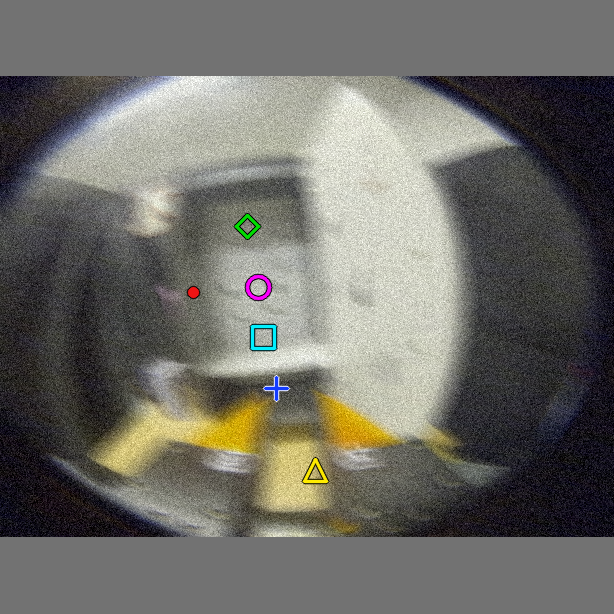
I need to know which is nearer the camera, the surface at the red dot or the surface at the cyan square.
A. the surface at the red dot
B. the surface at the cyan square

A. the surface at the red dot

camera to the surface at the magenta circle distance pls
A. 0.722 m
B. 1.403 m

A. 0.722 m

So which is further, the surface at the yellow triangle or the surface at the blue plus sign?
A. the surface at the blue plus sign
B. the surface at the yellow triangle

A. the surface at the blue plus sign

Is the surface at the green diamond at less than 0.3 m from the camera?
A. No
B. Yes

A. No

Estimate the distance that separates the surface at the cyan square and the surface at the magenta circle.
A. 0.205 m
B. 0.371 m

A. 0.205 m

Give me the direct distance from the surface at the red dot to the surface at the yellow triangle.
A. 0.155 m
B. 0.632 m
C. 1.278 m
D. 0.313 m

B. 0.632 m

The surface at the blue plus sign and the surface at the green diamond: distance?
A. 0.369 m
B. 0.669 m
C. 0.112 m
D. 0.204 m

B. 0.669 m

